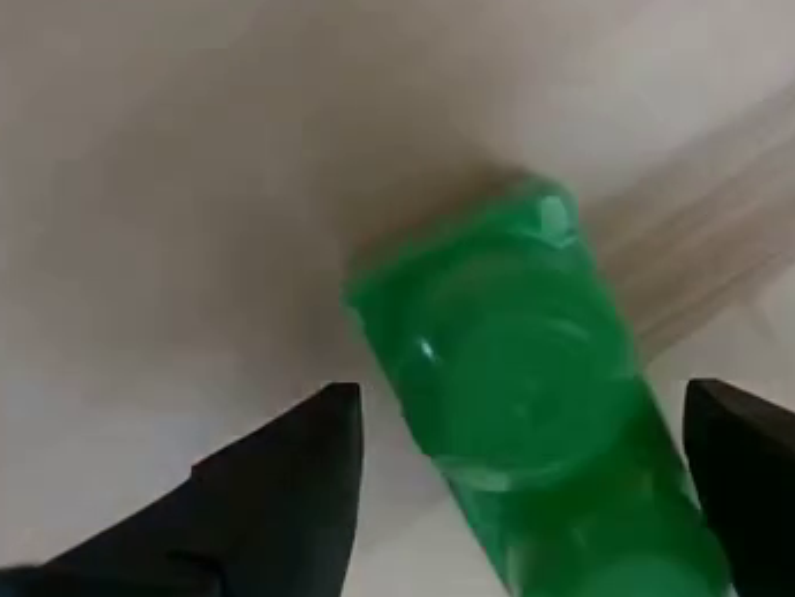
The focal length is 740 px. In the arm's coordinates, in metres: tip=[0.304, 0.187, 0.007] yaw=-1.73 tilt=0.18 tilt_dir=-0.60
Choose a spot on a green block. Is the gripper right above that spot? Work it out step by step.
Green block: at (535, 418)
Where the gripper would land: (527, 407)
Gap right in the picture ≈ -0.003 m
Gap up in the picture ≈ 0.006 m
Picture right, in the arm's axes = (cos(yaw), sin(yaw)) = (cos(-1.73), sin(-1.73)) = (-0.159, -0.987)
Picture up, in the arm's axes = (-sin(yaw), cos(yaw)) = (0.987, -0.159)
Move = gap right × picture right + gap up × picture up = -0.003 × (-0.159, -0.987) + 0.006 × (0.987, -0.159) = (0.006, 0.002) m
Target = tip + move = (0.304, 0.187) + (0.006, 0.002) = (0.310, 0.189) m
Length of the move = √(0.006² + 0.002²) = 0.006 m
Lined up (within 0.02 m)? 0.006 < 0.02, so yes
